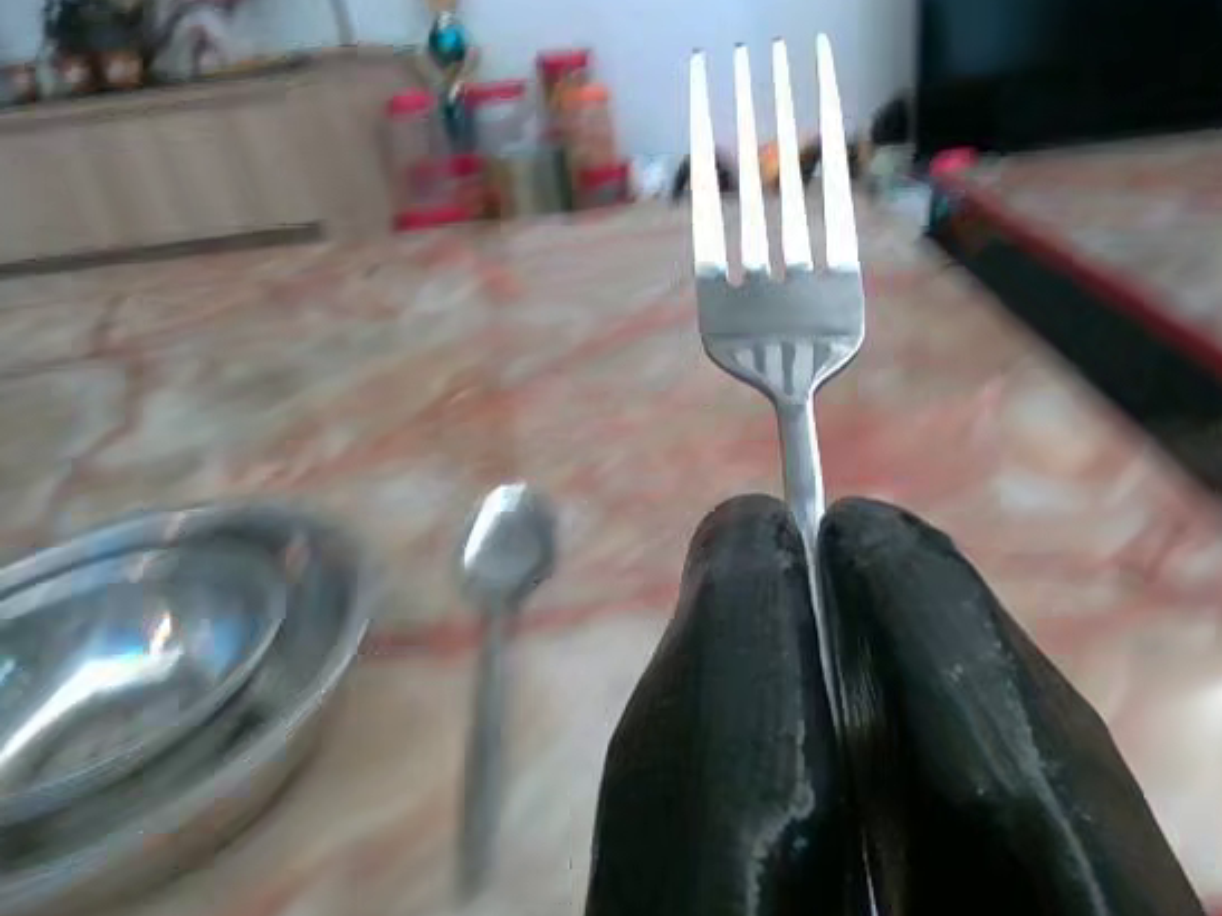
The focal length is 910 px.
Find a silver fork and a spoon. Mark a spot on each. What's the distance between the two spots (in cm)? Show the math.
Silver fork: pixel (787, 331), depth ≈ 12.6 cm
Spoon: pixel (508, 548), depth ≈ 36.0 cm
Difference across the image ≈ 10.5 cm
Depth difference = 36.0 - 12.6 = 23.4 cm
Straight-line distance = √(difference across the image² + depth difference²) = √(10.5² + 23.4²) = 25.6 cm
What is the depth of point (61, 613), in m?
0.299
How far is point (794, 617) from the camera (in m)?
0.072
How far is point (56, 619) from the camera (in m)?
0.297
